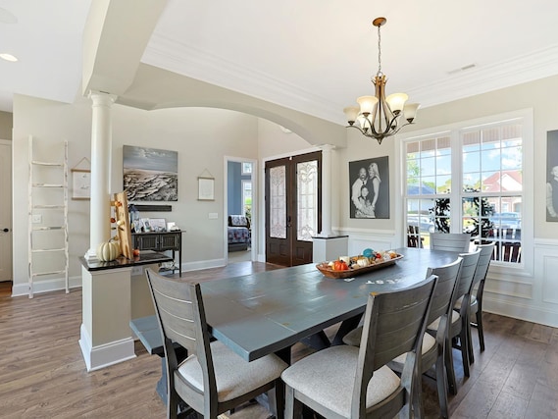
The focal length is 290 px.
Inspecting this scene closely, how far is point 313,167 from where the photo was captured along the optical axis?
5801 millimetres

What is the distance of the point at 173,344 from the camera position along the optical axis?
55.4 inches

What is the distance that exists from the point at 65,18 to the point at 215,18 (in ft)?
3.91

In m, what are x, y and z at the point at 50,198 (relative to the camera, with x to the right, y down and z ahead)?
(-3.46, -0.16, 4.42)

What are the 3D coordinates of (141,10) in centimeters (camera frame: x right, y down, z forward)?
(-85, -123, 180)

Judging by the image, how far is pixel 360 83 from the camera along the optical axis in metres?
3.75

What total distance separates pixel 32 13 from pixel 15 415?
9.31ft

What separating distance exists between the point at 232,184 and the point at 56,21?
8507 mm

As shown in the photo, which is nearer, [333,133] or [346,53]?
[346,53]

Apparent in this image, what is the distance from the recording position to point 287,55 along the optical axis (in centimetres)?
304

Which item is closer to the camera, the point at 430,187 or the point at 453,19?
the point at 453,19

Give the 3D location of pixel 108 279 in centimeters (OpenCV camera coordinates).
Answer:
(-138, 56, 235)

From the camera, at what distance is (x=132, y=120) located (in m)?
5.14

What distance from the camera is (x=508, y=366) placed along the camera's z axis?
2.29 m

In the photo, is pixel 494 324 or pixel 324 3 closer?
pixel 324 3

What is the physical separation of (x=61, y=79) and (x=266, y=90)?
251 centimetres

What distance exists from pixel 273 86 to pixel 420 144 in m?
2.25

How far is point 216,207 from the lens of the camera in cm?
612

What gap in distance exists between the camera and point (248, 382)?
1283 millimetres

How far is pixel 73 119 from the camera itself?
455cm

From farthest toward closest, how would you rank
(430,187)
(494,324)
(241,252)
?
(241,252) > (430,187) > (494,324)

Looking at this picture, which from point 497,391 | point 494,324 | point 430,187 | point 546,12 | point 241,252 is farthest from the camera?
point 241,252

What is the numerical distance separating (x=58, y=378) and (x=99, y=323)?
0.43 metres
